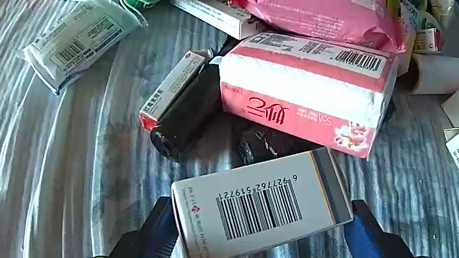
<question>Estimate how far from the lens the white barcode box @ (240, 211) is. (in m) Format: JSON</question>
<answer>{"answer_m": 0.101}</answer>
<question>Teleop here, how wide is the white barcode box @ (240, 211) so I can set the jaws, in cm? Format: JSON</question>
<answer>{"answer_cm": 2.9}</answer>
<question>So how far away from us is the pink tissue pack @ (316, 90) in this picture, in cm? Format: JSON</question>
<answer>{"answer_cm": 19.5}</answer>
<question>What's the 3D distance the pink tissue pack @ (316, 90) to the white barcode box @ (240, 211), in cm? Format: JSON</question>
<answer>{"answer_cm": 11.5}</answer>
